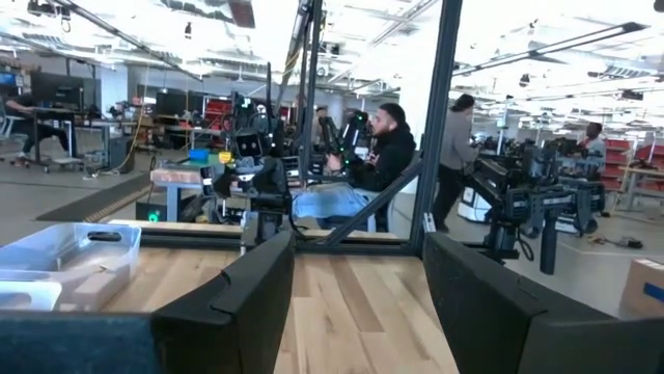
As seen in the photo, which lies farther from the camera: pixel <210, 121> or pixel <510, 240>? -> pixel <210, 121>
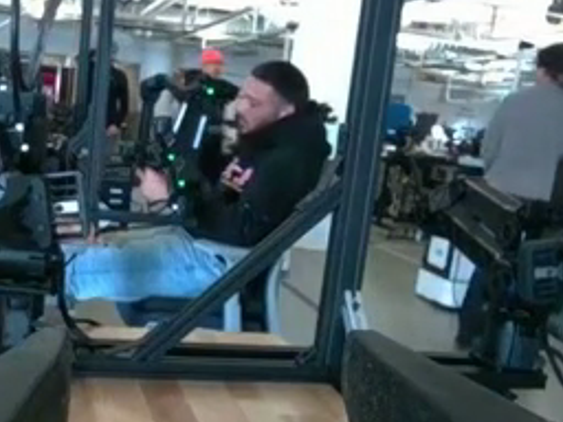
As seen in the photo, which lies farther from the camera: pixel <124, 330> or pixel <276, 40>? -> pixel <276, 40>
